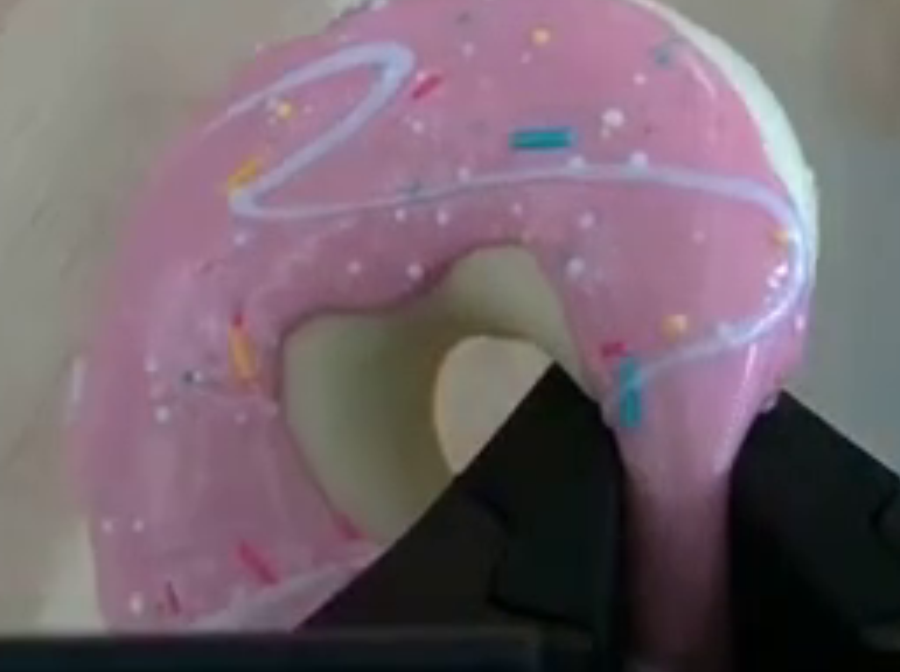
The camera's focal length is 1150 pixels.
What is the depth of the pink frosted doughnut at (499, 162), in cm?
9.2
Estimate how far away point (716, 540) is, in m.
0.083
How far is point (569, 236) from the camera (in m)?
0.084
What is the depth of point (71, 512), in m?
0.145
